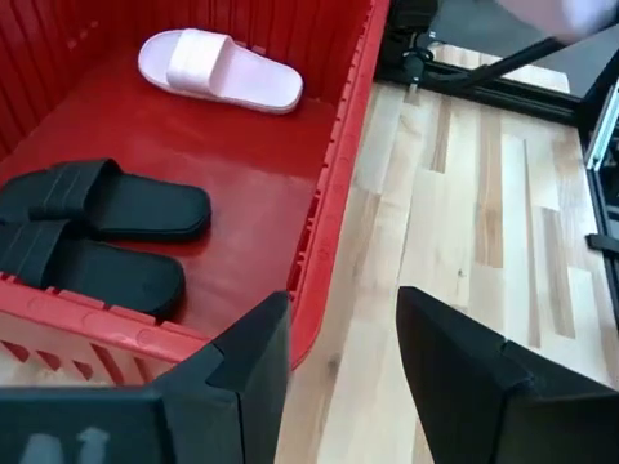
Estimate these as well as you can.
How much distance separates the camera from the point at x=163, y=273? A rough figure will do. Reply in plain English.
Measured from the camera, the point at x=163, y=273 is 17 inches away.
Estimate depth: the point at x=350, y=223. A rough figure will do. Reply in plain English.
From where the picture was taken, the point at x=350, y=223 is about 22 inches away.
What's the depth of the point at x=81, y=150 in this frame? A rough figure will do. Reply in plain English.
The point at x=81, y=150 has a depth from the camera of 22 inches.
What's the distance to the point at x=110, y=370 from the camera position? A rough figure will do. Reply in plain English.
Looking through the camera, the point at x=110, y=370 is about 12 inches away.
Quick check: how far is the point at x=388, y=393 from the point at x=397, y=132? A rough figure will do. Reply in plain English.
The 3D distance between the point at x=388, y=393 and the point at x=397, y=132 comes to 17 inches.
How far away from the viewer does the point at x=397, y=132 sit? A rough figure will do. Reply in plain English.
The distance between the camera and the point at x=397, y=132 comes out to 27 inches.
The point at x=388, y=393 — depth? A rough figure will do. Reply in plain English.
Measured from the camera, the point at x=388, y=393 is 17 inches away.
